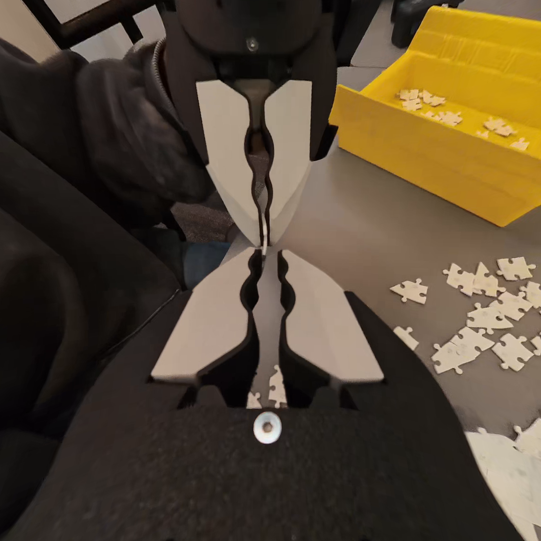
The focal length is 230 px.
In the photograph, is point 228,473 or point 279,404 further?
point 279,404

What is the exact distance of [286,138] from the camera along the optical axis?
12.8 cm

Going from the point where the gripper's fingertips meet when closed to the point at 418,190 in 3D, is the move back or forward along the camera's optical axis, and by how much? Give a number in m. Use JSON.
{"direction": "forward", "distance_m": 0.193}

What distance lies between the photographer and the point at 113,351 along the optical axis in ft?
1.15

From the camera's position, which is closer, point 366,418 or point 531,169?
point 366,418

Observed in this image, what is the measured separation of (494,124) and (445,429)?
1.641 feet

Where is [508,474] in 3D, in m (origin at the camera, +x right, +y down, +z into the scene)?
(0.196, 0.168, 0.187)

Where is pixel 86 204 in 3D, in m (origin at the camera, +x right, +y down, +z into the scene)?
(-0.246, -0.088, 0.303)

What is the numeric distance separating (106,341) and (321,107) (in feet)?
1.28

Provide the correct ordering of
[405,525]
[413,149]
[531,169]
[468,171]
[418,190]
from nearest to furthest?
[405,525]
[531,169]
[468,171]
[413,149]
[418,190]

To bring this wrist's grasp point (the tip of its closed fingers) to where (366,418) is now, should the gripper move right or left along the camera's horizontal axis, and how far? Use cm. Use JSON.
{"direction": "right", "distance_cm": 2.2}

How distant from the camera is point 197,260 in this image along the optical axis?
42.9 cm

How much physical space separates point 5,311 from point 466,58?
70.4 cm

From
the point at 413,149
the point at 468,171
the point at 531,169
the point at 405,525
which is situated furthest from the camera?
the point at 413,149

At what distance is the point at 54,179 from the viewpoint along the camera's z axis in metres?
0.28

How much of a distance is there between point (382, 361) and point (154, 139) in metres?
0.31

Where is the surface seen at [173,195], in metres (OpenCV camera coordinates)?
(-0.140, -0.109, 0.330)

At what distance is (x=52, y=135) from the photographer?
0.901ft

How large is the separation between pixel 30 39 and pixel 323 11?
158.5 centimetres

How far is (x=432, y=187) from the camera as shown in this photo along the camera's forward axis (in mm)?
321

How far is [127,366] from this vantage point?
6.5 centimetres

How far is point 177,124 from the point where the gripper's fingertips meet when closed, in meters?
0.20

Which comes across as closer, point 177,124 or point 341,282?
point 177,124

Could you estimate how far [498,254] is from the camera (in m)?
0.28

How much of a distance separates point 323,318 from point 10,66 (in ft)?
1.34

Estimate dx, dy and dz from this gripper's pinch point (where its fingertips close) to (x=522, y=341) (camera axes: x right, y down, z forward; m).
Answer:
(0.266, 0.085, 0.096)

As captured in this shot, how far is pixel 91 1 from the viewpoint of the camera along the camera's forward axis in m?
0.37
